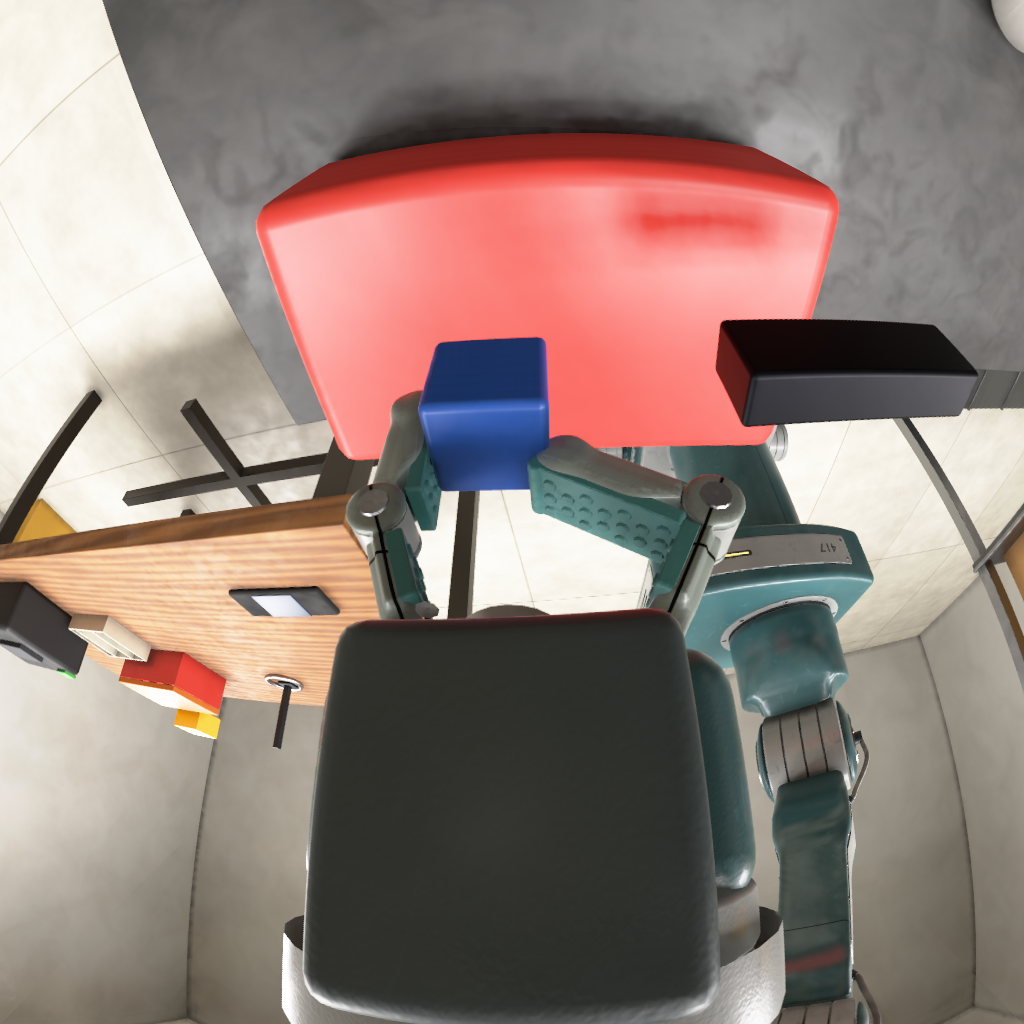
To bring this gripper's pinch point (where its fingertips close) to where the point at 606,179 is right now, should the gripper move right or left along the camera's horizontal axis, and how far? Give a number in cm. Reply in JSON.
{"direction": "right", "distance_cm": 3.3}

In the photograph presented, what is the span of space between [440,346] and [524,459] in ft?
0.108

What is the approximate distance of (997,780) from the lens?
67.69 inches

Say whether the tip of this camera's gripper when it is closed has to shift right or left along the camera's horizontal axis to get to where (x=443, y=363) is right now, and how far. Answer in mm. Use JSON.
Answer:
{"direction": "left", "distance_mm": 18}

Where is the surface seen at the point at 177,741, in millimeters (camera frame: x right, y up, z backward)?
(-2658, -1824, -2965)

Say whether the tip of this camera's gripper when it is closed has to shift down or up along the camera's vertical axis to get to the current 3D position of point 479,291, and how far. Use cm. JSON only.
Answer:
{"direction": "up", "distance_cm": 7.4}

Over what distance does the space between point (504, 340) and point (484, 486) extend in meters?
0.034

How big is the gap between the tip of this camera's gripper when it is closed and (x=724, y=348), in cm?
6.9

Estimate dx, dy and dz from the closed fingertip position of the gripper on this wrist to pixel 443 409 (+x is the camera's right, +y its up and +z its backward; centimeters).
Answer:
(-1.6, 0.0, 2.5)

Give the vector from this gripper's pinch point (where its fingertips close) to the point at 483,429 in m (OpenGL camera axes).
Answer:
(-0.008, -0.004, 0.022)

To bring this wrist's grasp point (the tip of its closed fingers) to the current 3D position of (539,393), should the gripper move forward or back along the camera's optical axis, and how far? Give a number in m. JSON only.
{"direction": "back", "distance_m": 0.025}

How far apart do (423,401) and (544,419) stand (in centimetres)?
2.4

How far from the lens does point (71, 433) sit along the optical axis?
1124 mm

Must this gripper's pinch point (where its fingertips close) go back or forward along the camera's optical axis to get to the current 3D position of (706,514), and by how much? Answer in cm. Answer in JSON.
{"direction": "back", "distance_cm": 3.1}

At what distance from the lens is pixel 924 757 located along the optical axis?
235.4cm

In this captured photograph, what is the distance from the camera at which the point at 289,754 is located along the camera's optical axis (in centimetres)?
328.2

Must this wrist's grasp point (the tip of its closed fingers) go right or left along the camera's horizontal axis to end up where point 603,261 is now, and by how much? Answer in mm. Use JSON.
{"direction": "right", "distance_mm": 35}

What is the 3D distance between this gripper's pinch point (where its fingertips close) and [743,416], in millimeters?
64

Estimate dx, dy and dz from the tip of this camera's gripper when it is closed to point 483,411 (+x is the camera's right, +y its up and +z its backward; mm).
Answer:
(-8, -1, 25)

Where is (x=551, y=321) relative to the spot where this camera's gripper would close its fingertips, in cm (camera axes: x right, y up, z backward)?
(1.5, 6.4, -8.7)
